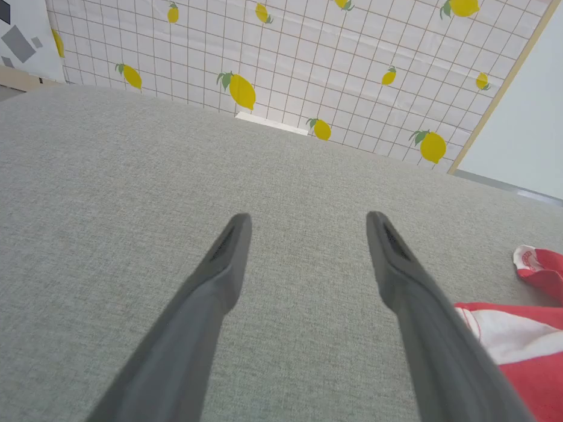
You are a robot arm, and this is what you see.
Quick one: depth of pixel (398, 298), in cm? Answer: 8.0 cm
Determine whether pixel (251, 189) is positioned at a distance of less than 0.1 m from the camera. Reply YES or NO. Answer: NO
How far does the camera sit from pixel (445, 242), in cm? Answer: 25.7 cm
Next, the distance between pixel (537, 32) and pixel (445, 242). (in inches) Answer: 28.8 in
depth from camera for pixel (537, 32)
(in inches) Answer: 24.4 in
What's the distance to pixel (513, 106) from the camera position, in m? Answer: 0.879 m
